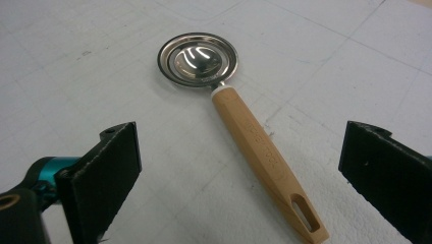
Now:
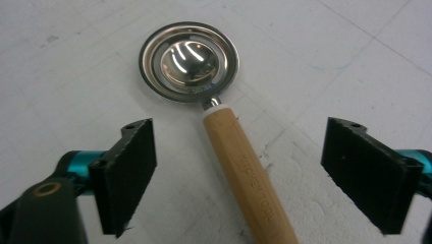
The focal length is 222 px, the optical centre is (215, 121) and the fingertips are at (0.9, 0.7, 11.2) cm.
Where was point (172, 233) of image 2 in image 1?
[191, 190]
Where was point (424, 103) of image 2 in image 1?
[398, 82]
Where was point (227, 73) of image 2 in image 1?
[229, 66]
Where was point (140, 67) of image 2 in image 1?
[158, 65]
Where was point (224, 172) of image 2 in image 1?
[233, 139]
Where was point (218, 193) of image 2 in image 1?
[228, 157]
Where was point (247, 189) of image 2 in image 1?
[256, 149]
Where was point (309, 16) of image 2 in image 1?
[292, 26]
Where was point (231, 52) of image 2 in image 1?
[231, 51]
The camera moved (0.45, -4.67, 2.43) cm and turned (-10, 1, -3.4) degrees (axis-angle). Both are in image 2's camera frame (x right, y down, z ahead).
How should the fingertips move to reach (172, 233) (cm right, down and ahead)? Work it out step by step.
Same point in image 1: (191, 190)
Lens distortion: small
With the camera's turn undone = (191, 190) rotated by (10, -1, 3.4) degrees = (185, 148)
Shift in y = 148 - 233 = -85 px
Pixels from centre = 148 - 121 = 27 px
Depth = (focal length · move down - pixels from centre · move ahead) / shift = (222 · (-4.67) - 27 · 2.43) / (-85) = (-1036.74 - 65.61) / (-85) = -1102.35 / (-85) = 13.0 cm
Right of the camera = (x - centre x) · depth / focal length = (172 - 215) · 13.0 / 222 = -2.5 cm
Down from the camera = (y - centre y) · depth / focal length = (233 - 121) · 13.0 / 222 = 6.6 cm
Offset = (right, down, depth) - fingertips = (-2.5, 6.6, 13.0) - (0.9, 0.7, 11.2) = (-3.4, 5.9, 1.8) cm
If I closed now, would that point be between the fingertips? no
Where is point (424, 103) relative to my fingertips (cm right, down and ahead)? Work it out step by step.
Same point in image 1: (398, 82)
Lens distortion: small
With the camera's turn undone = (398, 82) rotated by (10, -1, 3.4) degrees = (402, 53)
Shift in y = 53 - 103 = -50 px
Pixels from centre = 53 - 121 = -68 px
Depth = (focal length · move down - pixels from centre · move ahead) / shift = (222 · (-4.67) - (-68) · 2.43) / (-50) = (-1036.74 - (-165.24)) / (-50) = -871.5 / (-50) = 17.4 cm
Right of the camera = (x - centre x) · depth / focal length = (424 - 215) · 17.4 / 222 = 16.4 cm
Down from the camera = (y - centre y) · depth / focal length = (103 - 121) · 17.4 / 222 = -1.4 cm
Offset = (right, down, depth) - fingertips = (16.4, -1.4, 17.4) - (0.9, 0.7, 11.2) = (15.5, -2.1, 6.2) cm
If I closed now, would that point be between the fingertips? no
